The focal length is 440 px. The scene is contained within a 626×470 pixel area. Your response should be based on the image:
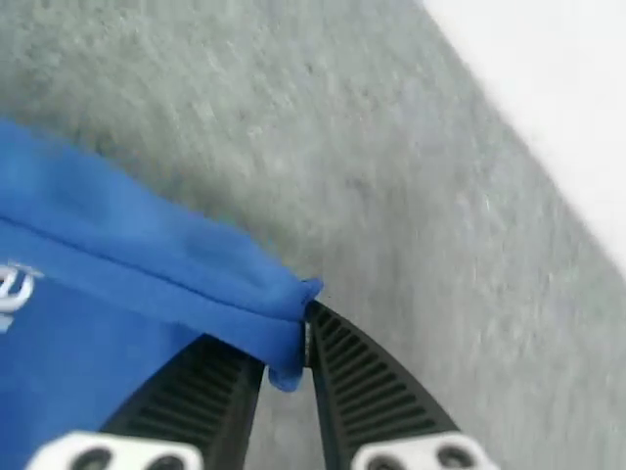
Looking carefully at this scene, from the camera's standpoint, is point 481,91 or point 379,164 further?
point 481,91

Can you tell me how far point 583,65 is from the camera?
210mm

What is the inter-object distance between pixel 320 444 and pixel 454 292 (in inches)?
3.79

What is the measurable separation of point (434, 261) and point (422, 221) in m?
0.021

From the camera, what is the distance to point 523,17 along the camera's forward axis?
0.209m

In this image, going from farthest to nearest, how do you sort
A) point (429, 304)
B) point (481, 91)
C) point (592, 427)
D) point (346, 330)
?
point (592, 427)
point (481, 91)
point (429, 304)
point (346, 330)

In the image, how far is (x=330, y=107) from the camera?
0.639 ft

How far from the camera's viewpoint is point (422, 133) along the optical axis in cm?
21.8

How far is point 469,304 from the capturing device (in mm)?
226

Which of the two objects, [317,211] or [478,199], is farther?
[478,199]

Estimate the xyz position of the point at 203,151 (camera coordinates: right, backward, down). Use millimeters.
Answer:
(-45, -168, -32)

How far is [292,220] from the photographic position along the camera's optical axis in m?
0.184

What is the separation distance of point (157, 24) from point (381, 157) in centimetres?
10.6

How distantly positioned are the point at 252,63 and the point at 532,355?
0.209 meters

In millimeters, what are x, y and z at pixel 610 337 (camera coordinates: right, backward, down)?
(181, -278, 64)

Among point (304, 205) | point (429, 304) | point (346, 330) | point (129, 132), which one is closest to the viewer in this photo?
point (346, 330)

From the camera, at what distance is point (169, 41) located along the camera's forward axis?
0.164 metres

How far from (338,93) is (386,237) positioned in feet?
0.225

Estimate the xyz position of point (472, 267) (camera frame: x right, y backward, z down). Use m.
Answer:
(0.077, -0.228, 0.017)

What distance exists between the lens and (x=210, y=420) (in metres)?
0.085

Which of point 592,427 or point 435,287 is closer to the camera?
point 435,287

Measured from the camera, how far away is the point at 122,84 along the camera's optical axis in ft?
0.513
